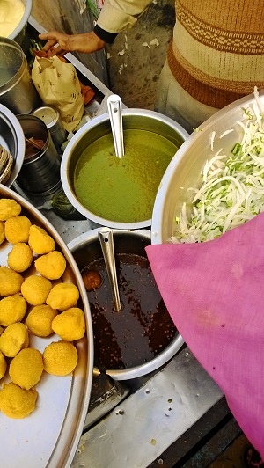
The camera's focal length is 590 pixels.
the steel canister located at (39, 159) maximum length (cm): 13.8
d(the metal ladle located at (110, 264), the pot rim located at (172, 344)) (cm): 15.0
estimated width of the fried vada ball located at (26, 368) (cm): 5.2
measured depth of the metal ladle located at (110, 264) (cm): 88.2
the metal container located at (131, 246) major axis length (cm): 23.7
